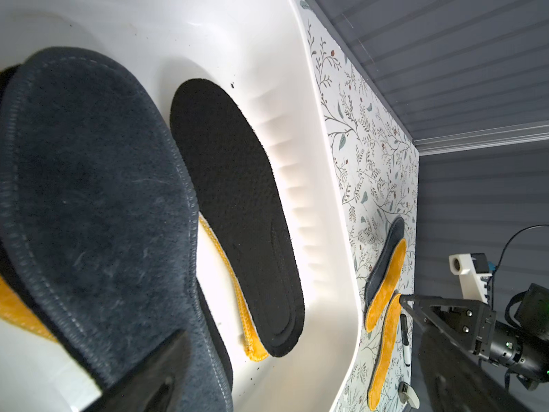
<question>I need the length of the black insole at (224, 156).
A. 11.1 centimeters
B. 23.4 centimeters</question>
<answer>B.</answer>
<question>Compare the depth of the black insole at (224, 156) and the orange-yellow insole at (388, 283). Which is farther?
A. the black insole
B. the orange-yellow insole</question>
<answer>B.</answer>
